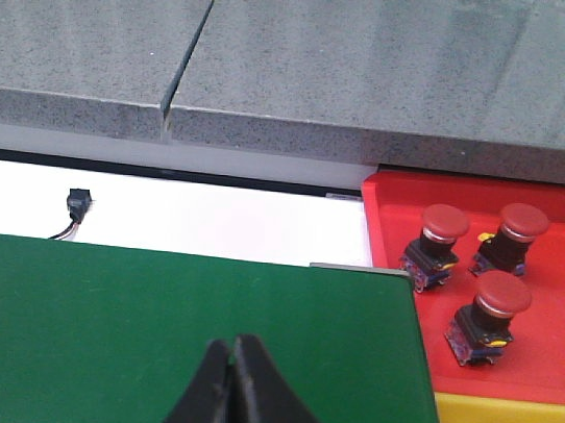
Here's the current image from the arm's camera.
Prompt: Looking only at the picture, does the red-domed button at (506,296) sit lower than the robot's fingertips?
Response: No.

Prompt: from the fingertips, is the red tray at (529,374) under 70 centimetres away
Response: Yes.

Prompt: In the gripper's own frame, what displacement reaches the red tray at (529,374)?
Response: Right by 23.2 centimetres, down by 17.3 centimetres, forward by 24.9 centimetres.

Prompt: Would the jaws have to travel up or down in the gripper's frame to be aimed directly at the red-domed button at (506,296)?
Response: Down.

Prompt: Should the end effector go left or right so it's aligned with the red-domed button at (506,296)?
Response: Right.

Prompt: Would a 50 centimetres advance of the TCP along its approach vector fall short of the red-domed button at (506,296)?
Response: No.

